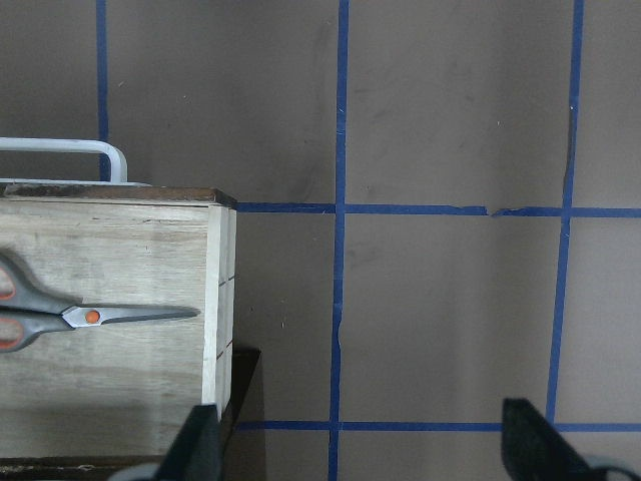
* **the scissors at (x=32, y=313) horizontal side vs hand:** left
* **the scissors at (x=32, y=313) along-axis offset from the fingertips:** 0.198 meters
